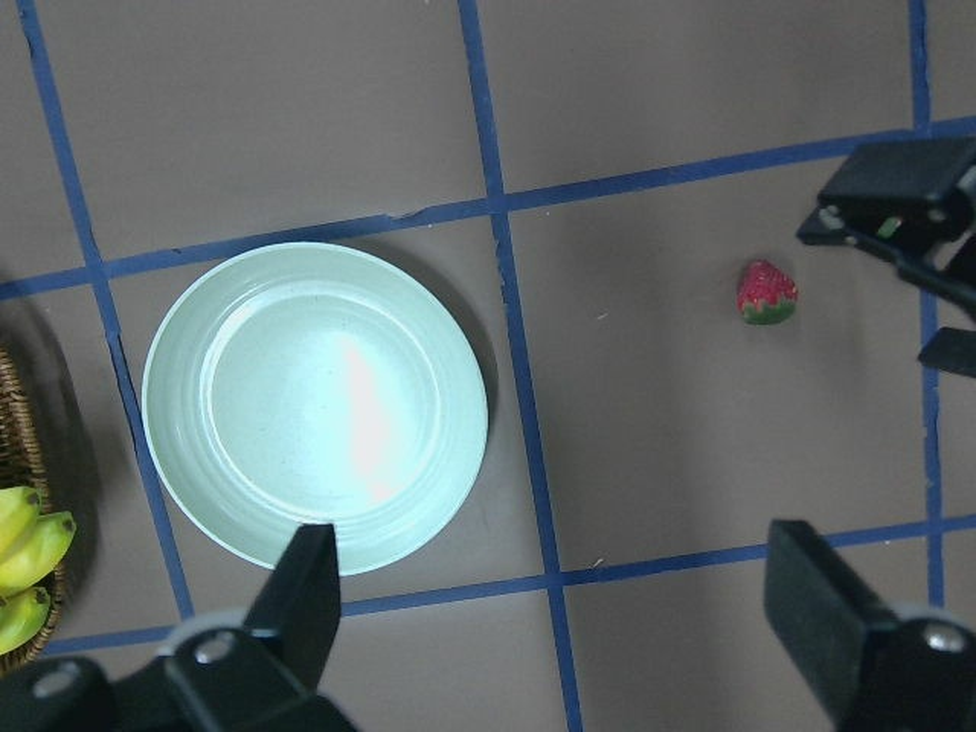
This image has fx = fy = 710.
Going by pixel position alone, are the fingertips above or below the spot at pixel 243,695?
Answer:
Above
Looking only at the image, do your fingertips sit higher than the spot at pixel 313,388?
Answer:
No
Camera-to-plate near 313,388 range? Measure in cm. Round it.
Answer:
43 centimetres
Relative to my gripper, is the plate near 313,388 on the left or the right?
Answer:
Left
